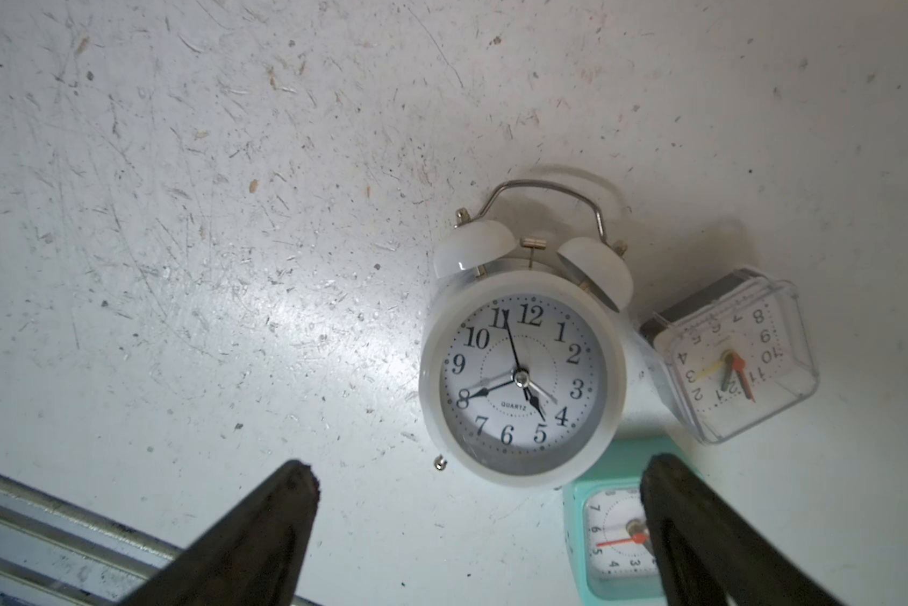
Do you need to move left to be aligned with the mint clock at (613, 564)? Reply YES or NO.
NO
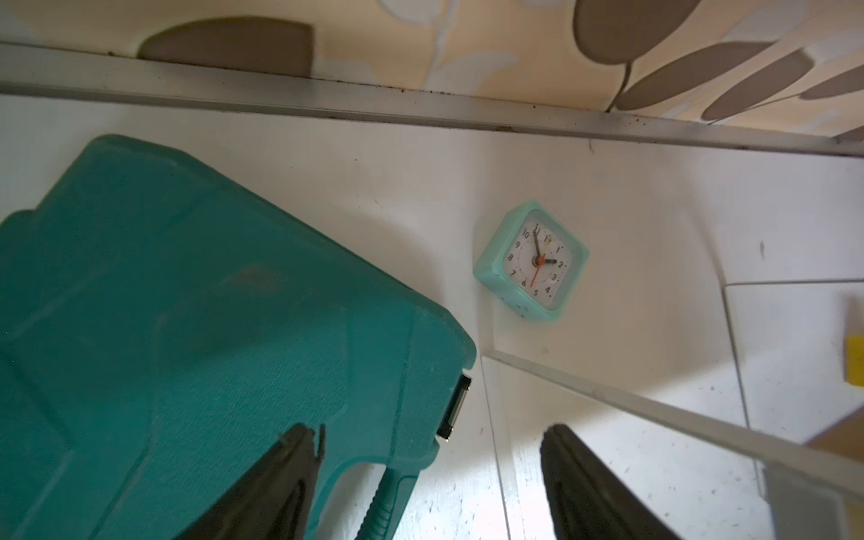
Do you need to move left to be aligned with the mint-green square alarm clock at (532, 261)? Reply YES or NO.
NO
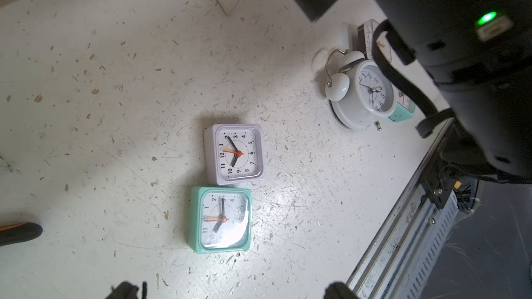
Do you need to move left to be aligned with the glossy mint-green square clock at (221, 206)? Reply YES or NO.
YES
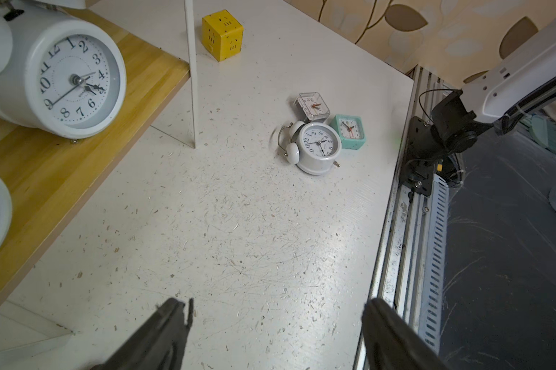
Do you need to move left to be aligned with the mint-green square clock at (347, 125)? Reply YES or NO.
NO
